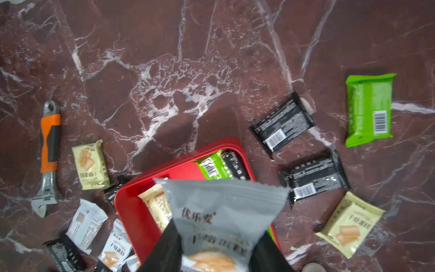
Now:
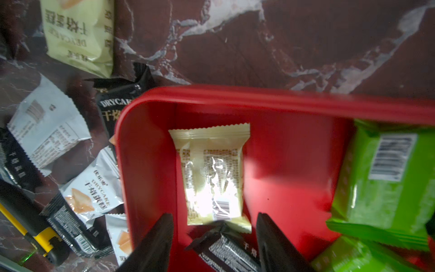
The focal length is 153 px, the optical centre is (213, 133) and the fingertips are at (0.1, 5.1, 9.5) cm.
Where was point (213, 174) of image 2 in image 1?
[161, 205]
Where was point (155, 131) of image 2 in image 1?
[132, 199]
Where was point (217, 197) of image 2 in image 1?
[167, 214]
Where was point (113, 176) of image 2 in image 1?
[123, 233]
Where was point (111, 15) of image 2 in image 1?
[104, 163]
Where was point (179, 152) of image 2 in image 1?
[145, 203]
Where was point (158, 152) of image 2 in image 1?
[137, 208]
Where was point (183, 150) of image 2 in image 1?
[146, 201]
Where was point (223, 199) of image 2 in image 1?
[170, 214]
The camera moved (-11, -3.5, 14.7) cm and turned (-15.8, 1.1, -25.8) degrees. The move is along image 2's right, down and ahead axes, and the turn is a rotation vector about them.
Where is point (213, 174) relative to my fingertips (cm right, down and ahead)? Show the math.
Same point in image 1: (161, 205)
Lens distortion: small
Without the rotation = (161, 205) rotated by (15.8, -1.1, 25.8) degrees = (145, 132)
Disparity in x = 145 - 213 = -68 px
Pixels from centre = 145 - 213 = -68 px
Depth = (focal length * move right - pixels from centre * move ahead) / disparity = (153 * (-11) - (-68) * 14.7) / (-68) = (-1683 - (-999.6)) / (-68) = -683.4 / (-68) = 10.0 cm
Right of the camera ≈ 0.0 cm
Down from the camera ≈ 2.5 cm
Offset = (right, down, depth) - fingertips = (0.0, 2.5, 10.0) - (0.1, 5.1, 9.5) = (-0.1, -2.6, 0.5) cm
Is that point where the fingertips would close? no
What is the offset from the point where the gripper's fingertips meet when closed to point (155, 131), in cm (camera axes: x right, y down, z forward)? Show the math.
Same point in image 1: (132, 199)
Lens distortion: small, but non-square pixels can throw off triangulation
Estimated depth ≈ 9.1 cm
Right of the camera = (x - centre x) * depth / focal length = (155 - 213) * 9.1 / 153 = -3.4 cm
Down from the camera = (y - centre y) * depth / focal length = (131 - 133) * 9.1 / 153 = -0.1 cm
Offset = (right, down, depth) - fingertips = (-3.4, -0.1, 9.1) - (0.1, 5.1, 9.5) = (-3.5, -5.2, -0.4) cm
Is that point where the fingertips would close? no
